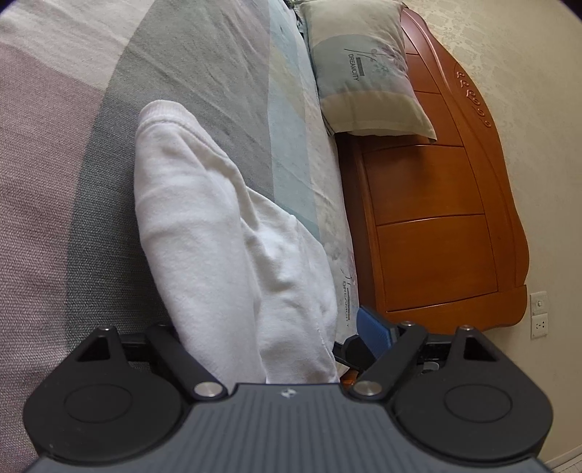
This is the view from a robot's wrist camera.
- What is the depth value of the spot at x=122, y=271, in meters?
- 0.14 meters
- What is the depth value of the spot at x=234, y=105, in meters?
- 0.28 meters
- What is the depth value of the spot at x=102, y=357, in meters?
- 0.08 meters
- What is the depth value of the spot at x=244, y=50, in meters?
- 0.32 meters
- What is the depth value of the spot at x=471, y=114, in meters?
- 0.81 meters
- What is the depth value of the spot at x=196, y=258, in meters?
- 0.11 meters
